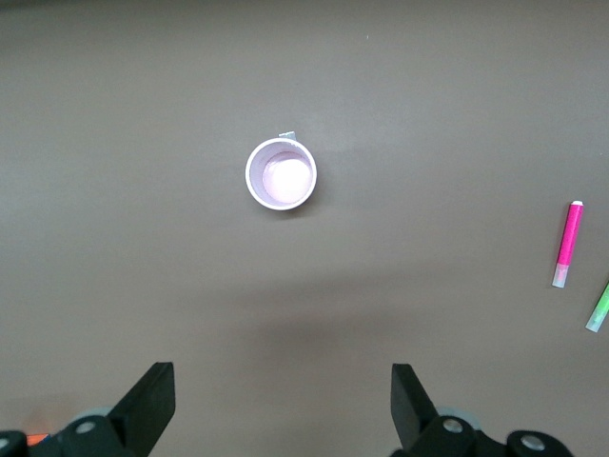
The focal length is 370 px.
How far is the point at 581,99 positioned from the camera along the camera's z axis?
53.3 cm

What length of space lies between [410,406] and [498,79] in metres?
0.557

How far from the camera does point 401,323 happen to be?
0.571 meters

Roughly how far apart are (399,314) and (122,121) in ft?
1.703

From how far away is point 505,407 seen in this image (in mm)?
576

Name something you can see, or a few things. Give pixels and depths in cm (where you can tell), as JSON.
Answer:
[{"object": "pink marker", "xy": [568, 245], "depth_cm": 54.1}, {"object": "lime-green marker", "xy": [599, 307]}, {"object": "pale pink cup", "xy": [282, 173], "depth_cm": 54.7}]

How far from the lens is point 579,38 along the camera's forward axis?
1.723ft

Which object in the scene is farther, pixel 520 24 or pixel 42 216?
pixel 42 216

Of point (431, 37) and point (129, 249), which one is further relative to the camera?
point (129, 249)

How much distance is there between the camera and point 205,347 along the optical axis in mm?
587

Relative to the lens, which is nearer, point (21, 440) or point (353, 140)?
point (21, 440)

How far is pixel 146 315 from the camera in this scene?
23.09 inches

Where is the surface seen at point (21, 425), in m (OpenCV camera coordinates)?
(-0.477, 0.321, 0.612)

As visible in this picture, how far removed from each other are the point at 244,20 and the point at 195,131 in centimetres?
17.8

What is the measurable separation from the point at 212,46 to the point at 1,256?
0.474m

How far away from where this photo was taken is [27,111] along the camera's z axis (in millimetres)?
565

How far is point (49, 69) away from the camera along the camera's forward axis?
1.830 feet

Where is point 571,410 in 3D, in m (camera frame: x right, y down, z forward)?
(0.413, 0.279, 0.573)
